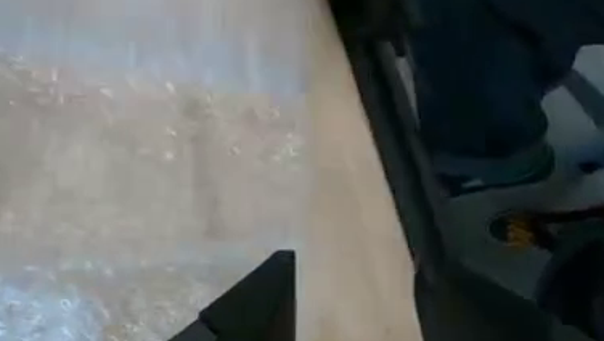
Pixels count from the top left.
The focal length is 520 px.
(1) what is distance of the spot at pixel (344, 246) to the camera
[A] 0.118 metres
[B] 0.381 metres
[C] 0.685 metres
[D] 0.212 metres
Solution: [D]
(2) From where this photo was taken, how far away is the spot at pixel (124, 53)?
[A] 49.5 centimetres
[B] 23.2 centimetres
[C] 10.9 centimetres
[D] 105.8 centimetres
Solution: [B]
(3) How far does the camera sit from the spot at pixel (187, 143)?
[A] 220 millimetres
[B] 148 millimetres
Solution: [A]
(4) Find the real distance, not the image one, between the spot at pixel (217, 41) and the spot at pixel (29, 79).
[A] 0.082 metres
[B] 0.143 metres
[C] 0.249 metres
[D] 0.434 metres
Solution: [A]
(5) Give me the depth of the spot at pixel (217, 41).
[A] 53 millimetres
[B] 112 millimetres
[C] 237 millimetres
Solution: [C]
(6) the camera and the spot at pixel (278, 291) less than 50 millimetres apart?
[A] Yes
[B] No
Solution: [B]
